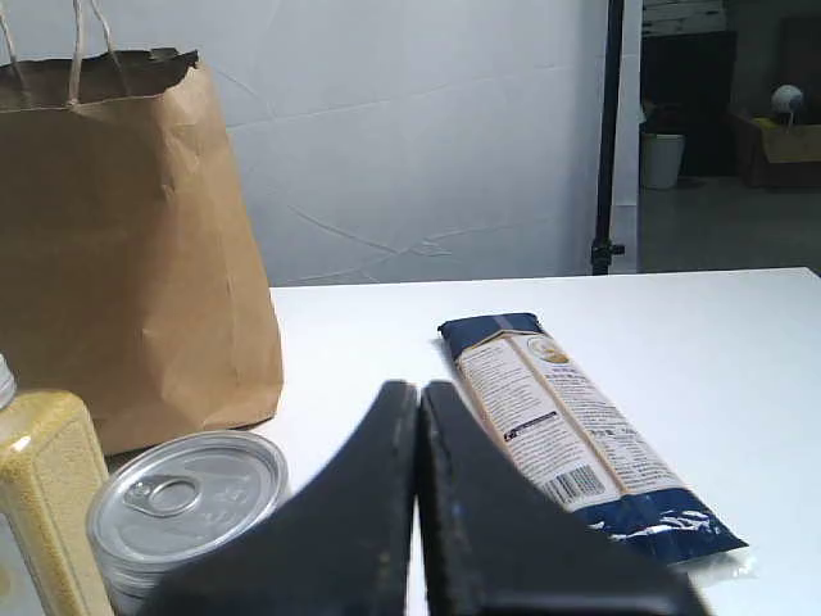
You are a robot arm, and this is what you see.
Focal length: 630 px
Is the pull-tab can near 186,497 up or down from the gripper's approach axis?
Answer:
down
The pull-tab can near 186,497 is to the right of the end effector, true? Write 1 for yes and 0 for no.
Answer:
0
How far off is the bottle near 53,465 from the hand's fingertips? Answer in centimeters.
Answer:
24
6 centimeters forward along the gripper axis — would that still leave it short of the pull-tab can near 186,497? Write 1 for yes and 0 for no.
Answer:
1
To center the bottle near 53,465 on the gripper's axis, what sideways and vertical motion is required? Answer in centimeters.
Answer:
16 left, then 10 down
